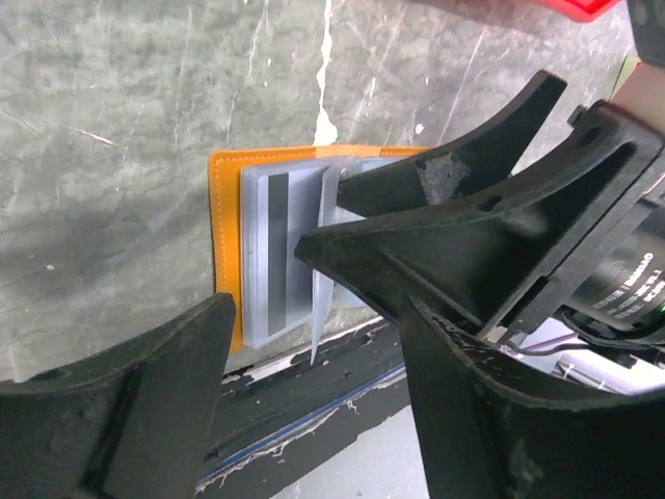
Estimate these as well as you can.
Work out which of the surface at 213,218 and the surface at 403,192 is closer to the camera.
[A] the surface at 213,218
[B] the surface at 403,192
A
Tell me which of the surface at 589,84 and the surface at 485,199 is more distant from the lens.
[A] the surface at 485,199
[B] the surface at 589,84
B
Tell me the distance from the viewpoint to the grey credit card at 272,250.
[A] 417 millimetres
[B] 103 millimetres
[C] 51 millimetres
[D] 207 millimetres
D
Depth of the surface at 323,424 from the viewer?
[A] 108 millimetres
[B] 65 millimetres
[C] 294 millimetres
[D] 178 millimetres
C
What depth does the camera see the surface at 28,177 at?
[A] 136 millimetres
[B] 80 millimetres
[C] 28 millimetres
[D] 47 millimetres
A
